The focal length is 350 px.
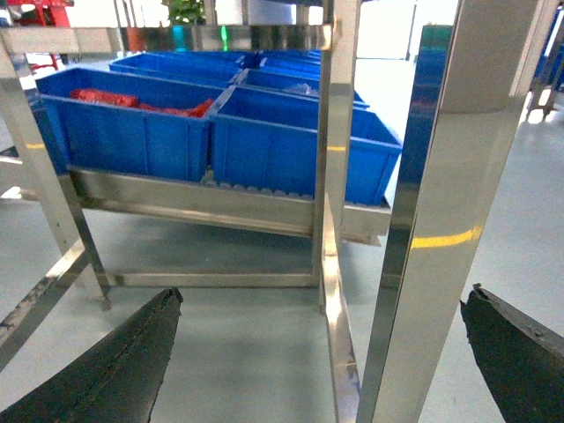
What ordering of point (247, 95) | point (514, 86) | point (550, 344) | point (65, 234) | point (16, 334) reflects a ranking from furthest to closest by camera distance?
point (247, 95), point (65, 234), point (16, 334), point (514, 86), point (550, 344)

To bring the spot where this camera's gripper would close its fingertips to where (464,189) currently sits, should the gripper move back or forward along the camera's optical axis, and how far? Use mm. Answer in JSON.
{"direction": "forward", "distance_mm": 76}

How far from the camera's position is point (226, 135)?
83.4 centimetres

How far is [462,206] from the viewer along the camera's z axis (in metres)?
0.182

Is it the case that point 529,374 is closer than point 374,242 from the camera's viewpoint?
Yes

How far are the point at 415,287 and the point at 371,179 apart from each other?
27.99 inches

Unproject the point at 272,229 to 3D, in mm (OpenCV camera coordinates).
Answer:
(-40, 28, 912)

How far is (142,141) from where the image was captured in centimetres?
84.0

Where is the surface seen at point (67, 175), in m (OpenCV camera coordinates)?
(-0.471, -0.091, 0.749)

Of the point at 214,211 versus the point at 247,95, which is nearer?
the point at 214,211

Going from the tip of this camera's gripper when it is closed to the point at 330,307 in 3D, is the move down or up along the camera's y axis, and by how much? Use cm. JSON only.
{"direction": "down", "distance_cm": 14.7}

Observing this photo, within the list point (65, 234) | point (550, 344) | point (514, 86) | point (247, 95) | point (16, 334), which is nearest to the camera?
point (550, 344)

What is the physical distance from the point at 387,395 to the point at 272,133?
26.26 inches

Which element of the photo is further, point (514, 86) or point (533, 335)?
point (514, 86)

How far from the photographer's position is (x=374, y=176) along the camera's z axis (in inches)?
34.87

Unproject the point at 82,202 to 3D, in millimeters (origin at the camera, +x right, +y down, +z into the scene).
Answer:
(-513, -41, 875)

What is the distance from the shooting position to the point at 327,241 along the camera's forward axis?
78.6 cm

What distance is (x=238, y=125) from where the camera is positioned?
2.689ft

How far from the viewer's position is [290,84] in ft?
4.793

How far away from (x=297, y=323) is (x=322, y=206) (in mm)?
322

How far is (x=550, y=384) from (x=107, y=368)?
0.290ft

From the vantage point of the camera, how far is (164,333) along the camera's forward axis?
9.3 centimetres

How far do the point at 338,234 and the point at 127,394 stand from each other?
721 mm

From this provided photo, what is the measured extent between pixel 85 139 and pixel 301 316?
687mm

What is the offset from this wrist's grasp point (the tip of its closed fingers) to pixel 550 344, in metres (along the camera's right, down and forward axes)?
(0.046, 0.003, -0.028)

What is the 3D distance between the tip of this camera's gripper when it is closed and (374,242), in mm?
865

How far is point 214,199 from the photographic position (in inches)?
34.25
